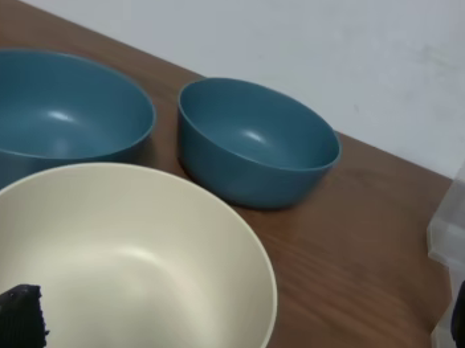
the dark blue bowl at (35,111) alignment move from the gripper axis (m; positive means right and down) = (-0.196, 0.073)
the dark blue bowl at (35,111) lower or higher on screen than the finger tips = higher
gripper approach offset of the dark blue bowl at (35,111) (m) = 0.315
